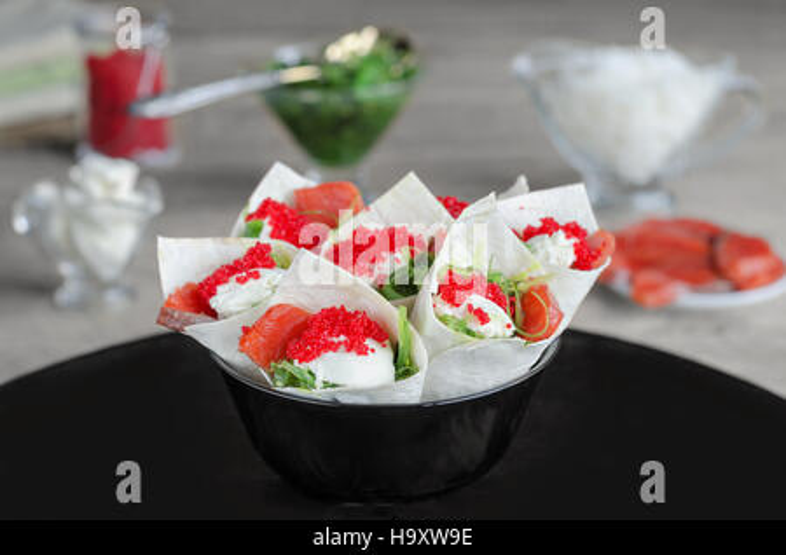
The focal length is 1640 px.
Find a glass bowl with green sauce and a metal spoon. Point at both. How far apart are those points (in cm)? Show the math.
Glass bowl with green sauce: pixel (343, 102), depth ≈ 105.3 cm
Metal spoon: pixel (254, 79), depth ≈ 105.9 cm
Offset in the image plane ≈ 6.0 cm
Depth offset = 105.9 − 105.3 = 0.6 cm
Distance = √(offset in the image plane² + depth offset²) = √(6.0² + 0.6²) = 6.0 cm
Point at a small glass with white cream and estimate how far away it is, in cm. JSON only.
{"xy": [89, 227], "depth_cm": 93.4}
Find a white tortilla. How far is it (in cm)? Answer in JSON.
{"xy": [317, 297], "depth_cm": 60.8}
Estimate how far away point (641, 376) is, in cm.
71.0
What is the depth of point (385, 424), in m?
0.61
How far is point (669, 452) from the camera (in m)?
0.66
